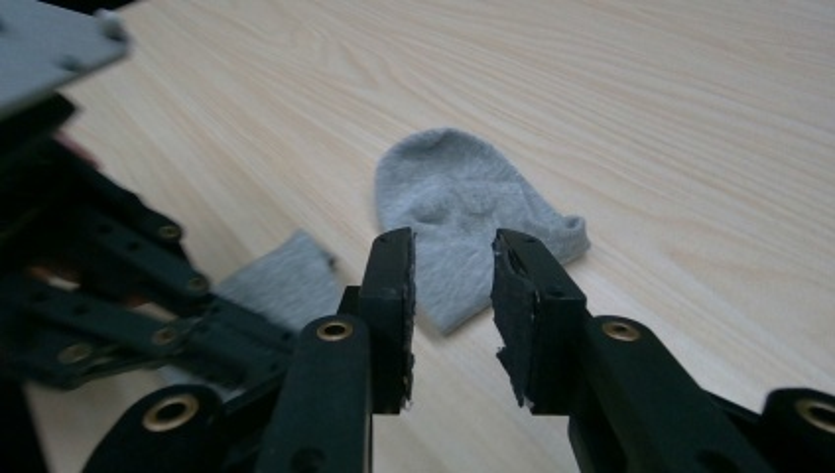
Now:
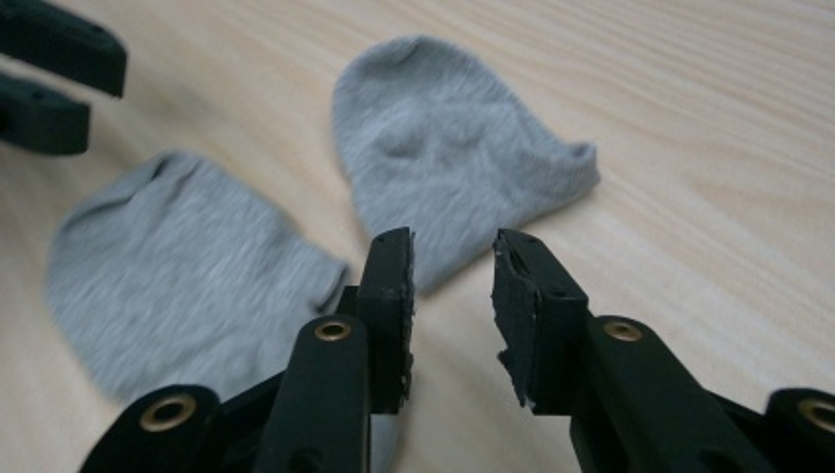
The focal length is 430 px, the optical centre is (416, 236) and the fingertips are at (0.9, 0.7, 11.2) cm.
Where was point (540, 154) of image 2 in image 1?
[541, 224]
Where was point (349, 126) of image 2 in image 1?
[388, 196]
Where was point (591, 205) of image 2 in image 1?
[583, 266]
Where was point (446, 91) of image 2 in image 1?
[466, 171]
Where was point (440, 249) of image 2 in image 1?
[460, 297]
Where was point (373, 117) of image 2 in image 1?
[407, 189]
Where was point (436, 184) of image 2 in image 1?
[457, 245]
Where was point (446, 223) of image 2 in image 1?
[465, 276]
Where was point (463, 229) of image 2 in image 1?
[479, 282]
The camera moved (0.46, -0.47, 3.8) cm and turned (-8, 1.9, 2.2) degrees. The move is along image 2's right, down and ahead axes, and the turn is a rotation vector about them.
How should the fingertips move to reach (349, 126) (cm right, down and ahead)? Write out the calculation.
Same point in image 1: (388, 196)
Lens distortion: small
With the camera's turn undone = (388, 196) rotated by (8, -1.9, -2.2) degrees = (370, 135)
Parallax in x = 370 - 349 = 21 px
Pixels from centre = 370 - 416 = -46 px
Depth = (focal length * move right - pixels from centre * move ahead) / parallax = (430 * 0.46 - (-46) * 3.8) / 21 = (197.8 - (-174.8)) / 21 = 372.6 / 21 = 17.7 cm
Right of the camera = (x - centre x) * depth / focal length = (349 - 416) * 17.7 / 430 = -2.8 cm
Down from the camera = (y - centre y) * depth / focal length = (126 - 236) * 17.7 / 430 = -4.5 cm
Offset = (right, down, depth) - fingertips = (-2.8, -4.5, 17.7) - (0.9, 0.7, 11.2) = (-3.7, -5.2, 6.5) cm
Would closing now pinch that exact spot? no
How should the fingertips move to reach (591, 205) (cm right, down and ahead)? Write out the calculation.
Same point in image 1: (583, 266)
Lens distortion: small
With the camera's turn undone = (583, 266) rotated by (8, -1.9, -2.2) degrees = (567, 200)
Parallax in x = 567 - 591 = -24 px
Pixels from centre = 567 - 416 = 151 px
Depth = (focal length * move right - pixels from centre * move ahead) / parallax = (430 * 0.46 - 151 * 3.8) / (-24) = (197.8 - 573.8) / (-24) = -376 / (-24) = 15.7 cm
Right of the camera = (x - centre x) * depth / focal length = (591 - 416) * 15.7 / 430 = 6.4 cm
Down from the camera = (y - centre y) * depth / focal length = (205 - 236) * 15.7 / 430 = -1.1 cm
Offset = (right, down, depth) - fingertips = (6.4, -1.1, 15.7) - (0.9, 0.7, 11.2) = (5.5, -1.8, 4.5) cm
Would closing now pinch that exact spot? no
